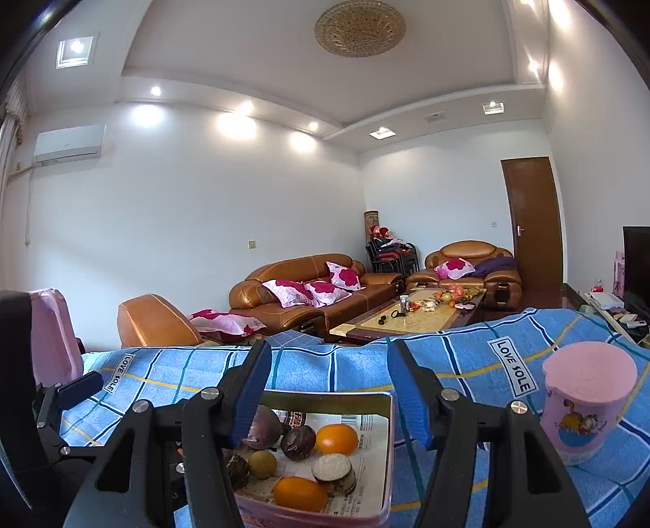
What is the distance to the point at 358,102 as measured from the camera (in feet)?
9.010

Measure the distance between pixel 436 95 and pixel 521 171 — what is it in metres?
1.743

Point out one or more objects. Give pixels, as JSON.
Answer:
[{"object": "pink lidded cup", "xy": [585, 410]}]

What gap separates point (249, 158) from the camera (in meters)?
2.665

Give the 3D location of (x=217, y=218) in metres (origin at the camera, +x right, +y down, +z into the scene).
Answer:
(-1.155, -0.645, 2.386)

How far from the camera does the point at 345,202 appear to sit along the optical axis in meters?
4.032

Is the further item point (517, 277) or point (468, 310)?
point (517, 277)

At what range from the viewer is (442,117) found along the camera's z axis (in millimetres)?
2921

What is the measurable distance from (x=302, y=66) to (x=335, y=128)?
152.0 centimetres

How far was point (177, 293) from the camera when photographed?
6.720 ft

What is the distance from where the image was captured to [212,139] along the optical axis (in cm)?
227.7

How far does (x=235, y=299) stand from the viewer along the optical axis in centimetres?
239.2

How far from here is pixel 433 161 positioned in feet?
11.860

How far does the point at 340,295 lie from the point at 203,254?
1.457m

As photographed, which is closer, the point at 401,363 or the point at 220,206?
the point at 401,363

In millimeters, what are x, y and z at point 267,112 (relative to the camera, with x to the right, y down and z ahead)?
(-760, -2130, 2592)

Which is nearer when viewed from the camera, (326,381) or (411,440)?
(411,440)

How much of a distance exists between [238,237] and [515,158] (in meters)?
4.158
